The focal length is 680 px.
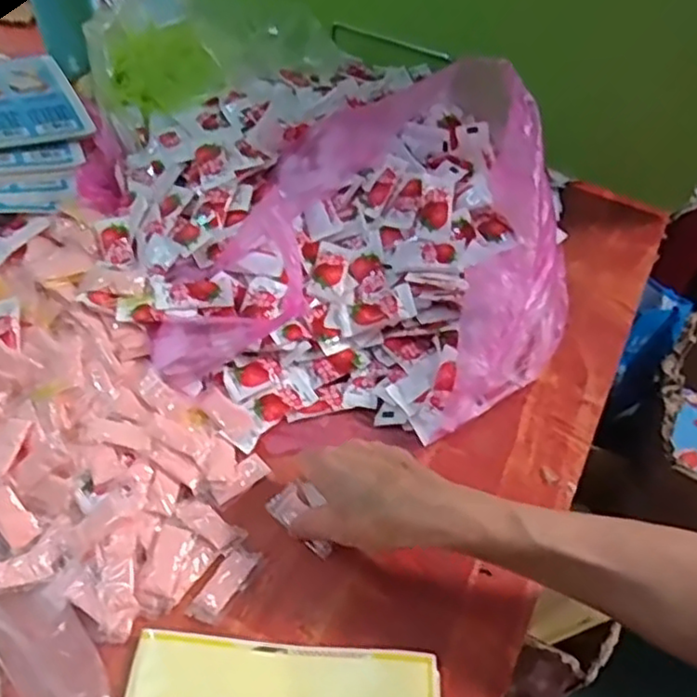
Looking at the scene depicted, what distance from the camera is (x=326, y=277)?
0.53m

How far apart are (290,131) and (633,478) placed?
73.1 cm

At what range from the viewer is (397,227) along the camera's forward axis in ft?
1.82

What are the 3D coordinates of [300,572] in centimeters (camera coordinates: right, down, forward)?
(-3.0, 14.2, 42.4)

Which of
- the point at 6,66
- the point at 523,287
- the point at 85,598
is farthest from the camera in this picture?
the point at 6,66

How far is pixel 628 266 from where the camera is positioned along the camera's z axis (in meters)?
0.63

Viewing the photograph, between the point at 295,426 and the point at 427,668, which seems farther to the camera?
the point at 295,426

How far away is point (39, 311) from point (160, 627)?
0.818 feet

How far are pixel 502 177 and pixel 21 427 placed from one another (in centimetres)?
37.8

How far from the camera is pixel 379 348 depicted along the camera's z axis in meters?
0.53

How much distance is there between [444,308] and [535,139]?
0.437 ft

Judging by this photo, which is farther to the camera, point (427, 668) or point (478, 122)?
point (478, 122)

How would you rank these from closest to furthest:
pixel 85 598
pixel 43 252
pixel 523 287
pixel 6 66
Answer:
pixel 85 598
pixel 523 287
pixel 43 252
pixel 6 66

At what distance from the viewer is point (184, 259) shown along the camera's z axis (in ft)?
1.73

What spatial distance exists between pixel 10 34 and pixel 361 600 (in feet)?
2.83

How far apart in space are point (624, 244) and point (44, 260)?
51.1 centimetres

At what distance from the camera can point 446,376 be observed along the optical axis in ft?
1.61

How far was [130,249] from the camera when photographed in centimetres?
54.1

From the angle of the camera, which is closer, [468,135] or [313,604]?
[313,604]

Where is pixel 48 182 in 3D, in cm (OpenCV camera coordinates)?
(-25.2, -13.9, 56.9)

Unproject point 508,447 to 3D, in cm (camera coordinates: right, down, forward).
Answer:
(11.6, 7.2, 49.5)

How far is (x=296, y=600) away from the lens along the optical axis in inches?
16.22

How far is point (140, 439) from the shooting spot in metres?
0.46
